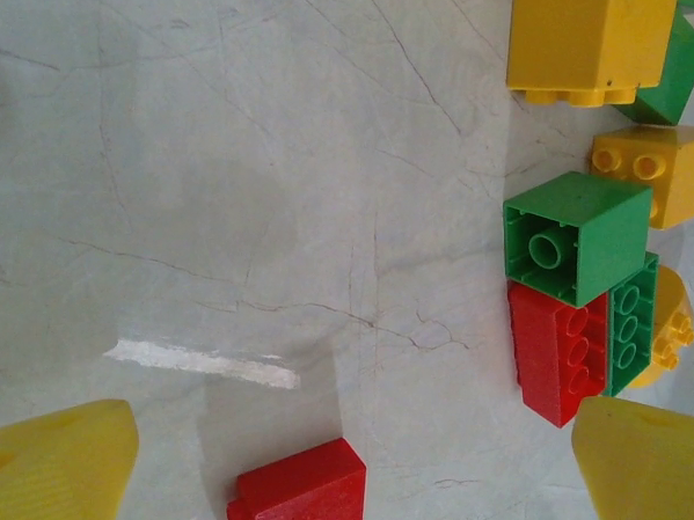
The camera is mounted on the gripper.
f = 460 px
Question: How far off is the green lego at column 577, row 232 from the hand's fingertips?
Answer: 103mm

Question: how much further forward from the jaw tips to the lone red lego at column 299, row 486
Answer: 24mm

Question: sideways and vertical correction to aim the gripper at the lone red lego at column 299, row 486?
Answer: Left: 16mm and down: 53mm

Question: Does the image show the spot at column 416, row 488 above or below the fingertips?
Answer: Below

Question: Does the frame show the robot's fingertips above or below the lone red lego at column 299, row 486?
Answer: Above

